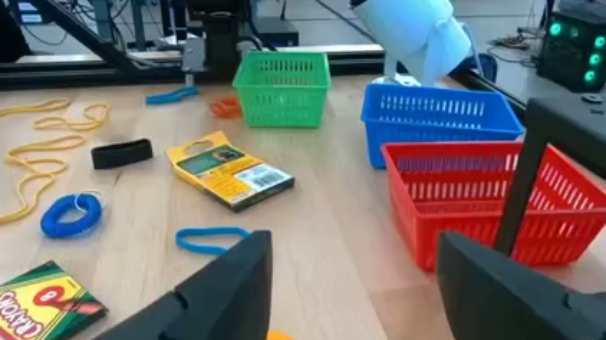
Query: You're looking through the wrist camera. How would you move to aim straight at the Crayola crayon box near (x=36, y=310)?
Result: left by 18.5 centimeters, down by 12.7 centimeters
Query: To get my fingers lined up with the red basket near (x=451, y=177), which way and how far do I move sideways?
Result: right by 10.9 centimeters
Query: tool tip to the blue basket near (x=402, y=109), distance please
Result: ~45.0 centimeters
Query: what is distance of the Crayola crayon box near (x=36, y=310) to the camera
Result: ~28.9 centimeters
Query: Give the along-axis distance from the fingertip plane to the red basket near (x=451, y=177).
Result: ~29.2 centimeters
